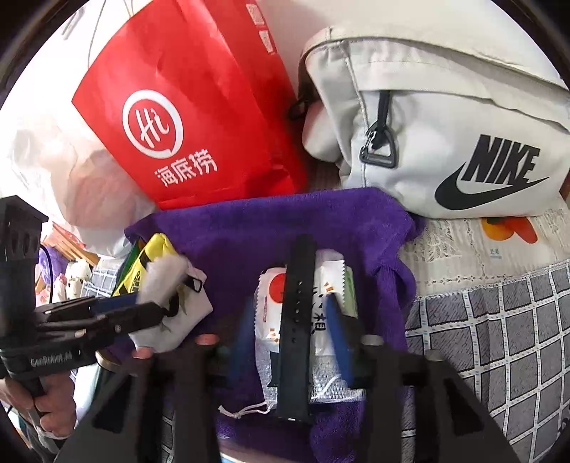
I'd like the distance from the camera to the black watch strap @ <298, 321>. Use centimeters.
Maybe 13.0 centimeters.
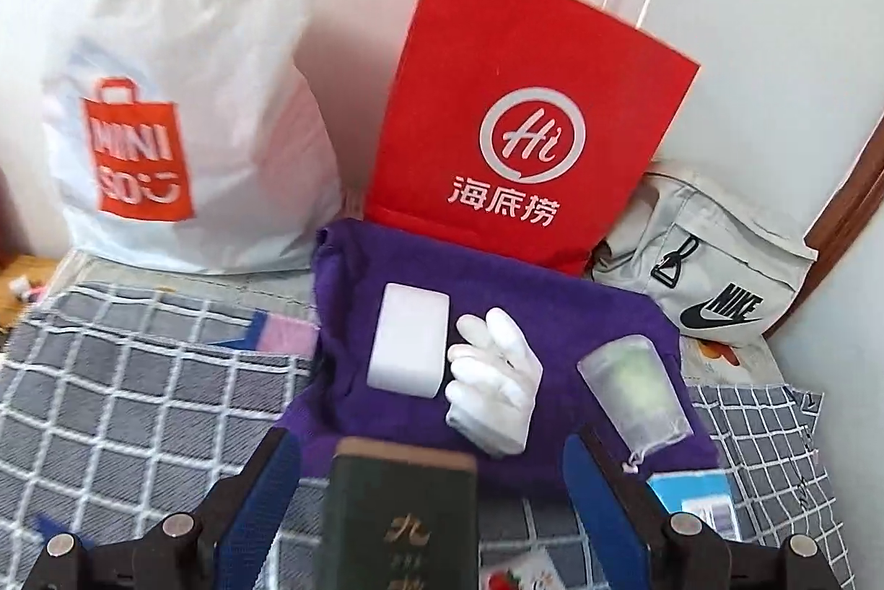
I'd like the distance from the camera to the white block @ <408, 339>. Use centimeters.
Maybe 31.1 centimeters.
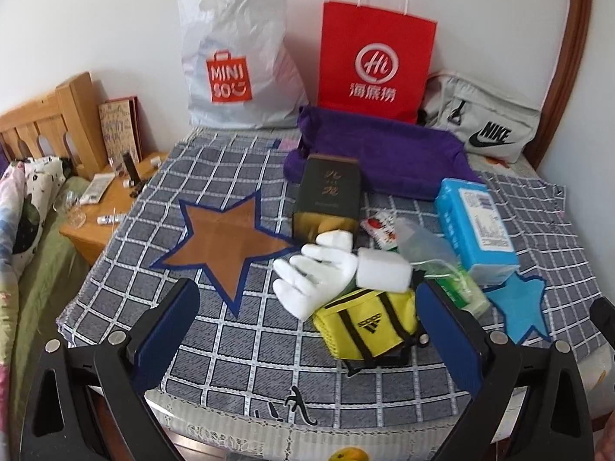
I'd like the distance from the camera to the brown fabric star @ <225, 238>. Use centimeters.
Maybe 33.8 centimeters.
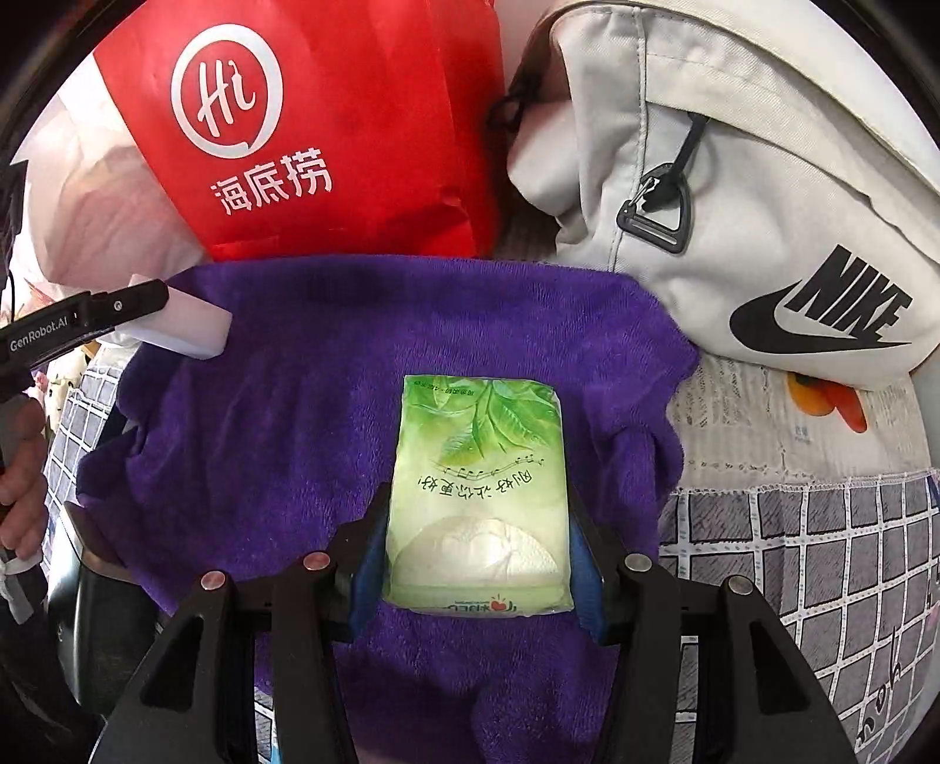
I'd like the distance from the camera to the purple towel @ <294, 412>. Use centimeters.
Maybe 17.6 centimeters.
